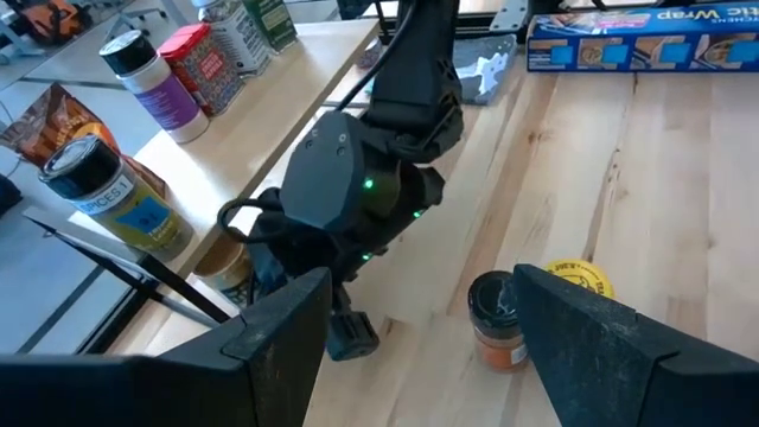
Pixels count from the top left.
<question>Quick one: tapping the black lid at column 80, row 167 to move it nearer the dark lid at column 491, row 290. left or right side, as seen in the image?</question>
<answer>left</answer>
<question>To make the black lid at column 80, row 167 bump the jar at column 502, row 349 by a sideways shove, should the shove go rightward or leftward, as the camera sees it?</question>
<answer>rightward</answer>
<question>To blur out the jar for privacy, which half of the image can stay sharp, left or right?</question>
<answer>left</answer>
